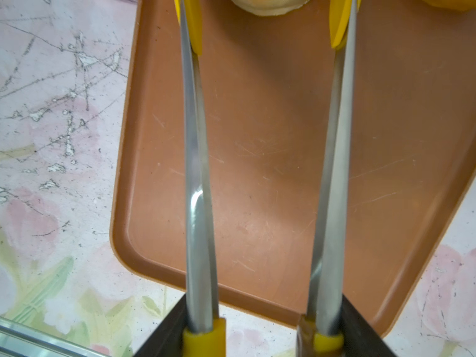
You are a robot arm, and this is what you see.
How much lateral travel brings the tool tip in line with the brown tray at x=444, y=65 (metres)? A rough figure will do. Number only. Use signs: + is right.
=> 0.13
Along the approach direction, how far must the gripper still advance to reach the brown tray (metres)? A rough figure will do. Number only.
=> 0.11
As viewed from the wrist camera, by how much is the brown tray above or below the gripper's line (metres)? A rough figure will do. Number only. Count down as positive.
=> -0.09
